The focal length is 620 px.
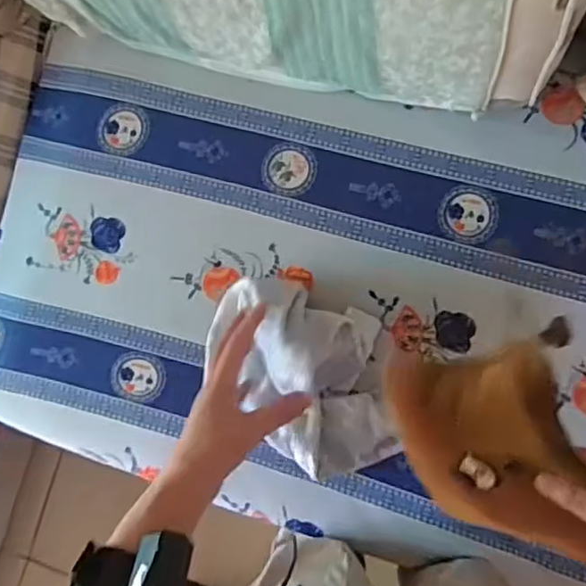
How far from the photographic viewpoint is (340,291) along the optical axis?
0.938 meters

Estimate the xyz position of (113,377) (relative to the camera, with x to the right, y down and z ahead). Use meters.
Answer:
(-0.273, 0.128, 1.008)

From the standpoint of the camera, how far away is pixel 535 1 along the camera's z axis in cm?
60.8

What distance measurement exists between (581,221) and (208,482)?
645 millimetres

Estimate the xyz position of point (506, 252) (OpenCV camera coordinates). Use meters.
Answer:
(0.315, -0.060, 0.882)

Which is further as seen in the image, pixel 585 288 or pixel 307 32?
pixel 585 288

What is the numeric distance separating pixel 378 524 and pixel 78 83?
2.766ft

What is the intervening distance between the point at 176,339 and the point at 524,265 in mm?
543

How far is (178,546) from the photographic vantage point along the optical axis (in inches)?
16.61

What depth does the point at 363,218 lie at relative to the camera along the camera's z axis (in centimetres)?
92.6

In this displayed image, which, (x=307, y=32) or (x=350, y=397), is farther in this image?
(x=350, y=397)

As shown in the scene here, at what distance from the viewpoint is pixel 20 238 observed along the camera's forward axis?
1091 millimetres

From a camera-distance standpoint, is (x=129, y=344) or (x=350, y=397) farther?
(x=129, y=344)

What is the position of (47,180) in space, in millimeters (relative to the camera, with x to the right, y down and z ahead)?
(-405, -192, 1071)

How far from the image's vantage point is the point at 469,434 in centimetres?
47.5

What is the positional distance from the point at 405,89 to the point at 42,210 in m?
0.636

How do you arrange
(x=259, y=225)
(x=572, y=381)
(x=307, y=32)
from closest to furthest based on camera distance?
(x=307, y=32) < (x=572, y=381) < (x=259, y=225)

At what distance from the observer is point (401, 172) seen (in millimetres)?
902

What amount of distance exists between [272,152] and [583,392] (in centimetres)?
57.6

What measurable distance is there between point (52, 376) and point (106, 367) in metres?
0.096

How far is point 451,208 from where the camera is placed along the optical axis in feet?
2.908

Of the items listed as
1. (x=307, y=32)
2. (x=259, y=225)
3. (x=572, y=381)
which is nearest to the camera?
(x=307, y=32)

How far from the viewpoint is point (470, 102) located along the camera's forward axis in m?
0.805
